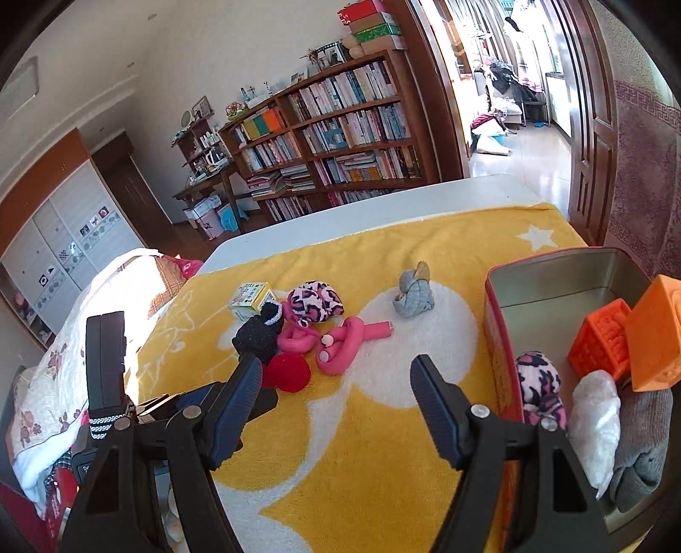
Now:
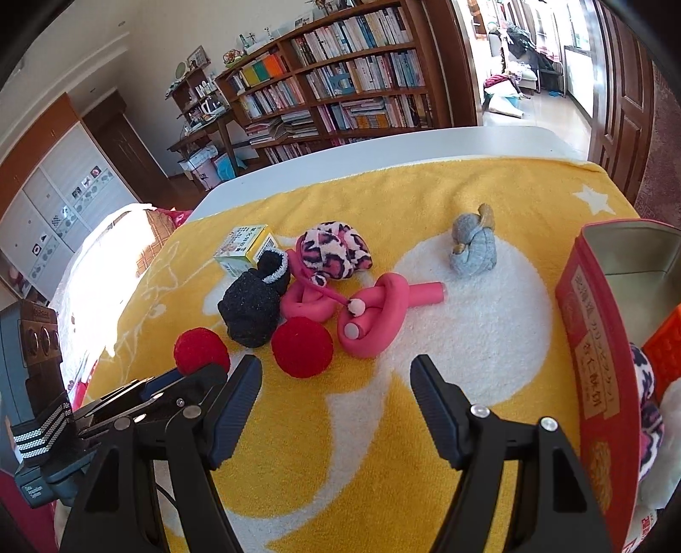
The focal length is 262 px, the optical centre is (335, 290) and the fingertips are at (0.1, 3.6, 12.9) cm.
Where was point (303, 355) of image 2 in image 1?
[291, 374]
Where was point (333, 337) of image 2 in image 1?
[311, 361]
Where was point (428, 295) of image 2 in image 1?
[379, 331]
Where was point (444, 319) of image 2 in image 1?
[391, 347]
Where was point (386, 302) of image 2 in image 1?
[346, 336]
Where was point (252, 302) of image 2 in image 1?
[257, 338]
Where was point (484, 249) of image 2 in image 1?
[418, 296]
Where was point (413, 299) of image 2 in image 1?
[367, 334]
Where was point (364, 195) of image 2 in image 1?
[343, 256]
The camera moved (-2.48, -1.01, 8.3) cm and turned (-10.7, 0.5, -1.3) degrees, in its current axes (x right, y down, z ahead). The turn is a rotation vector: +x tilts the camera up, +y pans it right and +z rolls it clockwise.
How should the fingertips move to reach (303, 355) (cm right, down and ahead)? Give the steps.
Same point in image 1: (291, 374)
Lens distortion: too large to triangulate
Depth by eye ≈ 16.0 cm
Right of the camera = (x - centre x) × depth / focal length = (303 - 335) × 16.0 / 262 = -2.0 cm
Down from the camera = (y - centre y) × depth / focal length = (355 - 290) × 16.0 / 262 = 4.0 cm
From the fingertips = (right, down, depth) - fingertips = (-2.0, 4.0, 16.0) - (0.1, 3.6, 12.9) = (-2.1, 0.4, 3.1) cm
Between the fingers? no
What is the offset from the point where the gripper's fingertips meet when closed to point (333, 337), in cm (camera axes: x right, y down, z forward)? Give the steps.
Same point in image 1: (311, 361)
Lens distortion: too large to triangulate
Depth by eye ≈ 19.2 cm
Right of the camera = (x - centre x) × depth / focal length = (333 - 335) × 19.2 / 262 = -0.1 cm
Down from the camera = (y - centre y) × depth / focal length = (337 - 290) × 19.2 / 262 = 3.4 cm
From the fingertips = (right, down, depth) - fingertips = (-0.1, 3.4, 19.2) - (0.1, 3.6, 12.9) = (-0.2, -0.2, 6.3) cm
Between the fingers? no
